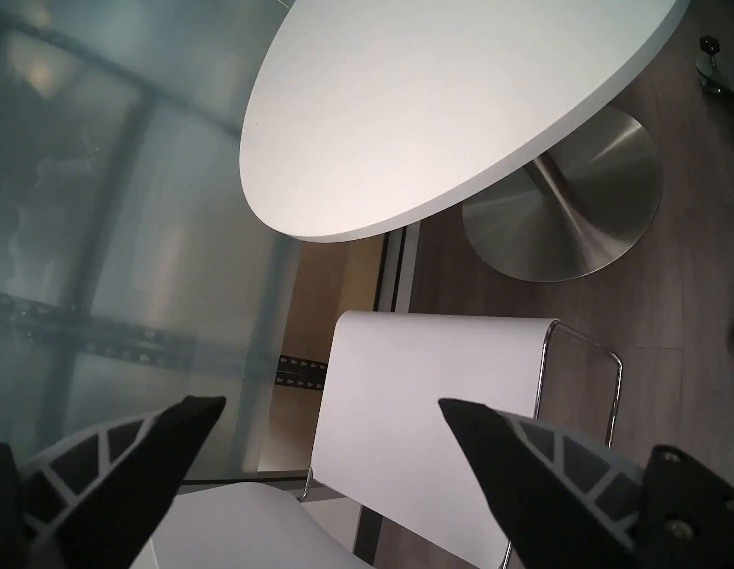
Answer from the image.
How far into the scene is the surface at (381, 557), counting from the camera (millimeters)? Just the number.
1054

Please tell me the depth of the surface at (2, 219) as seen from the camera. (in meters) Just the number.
0.528

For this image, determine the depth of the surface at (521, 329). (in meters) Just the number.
0.547

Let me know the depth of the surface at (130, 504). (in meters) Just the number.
0.064

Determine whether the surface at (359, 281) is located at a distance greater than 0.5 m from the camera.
yes

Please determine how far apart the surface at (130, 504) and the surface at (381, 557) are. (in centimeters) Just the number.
130.4

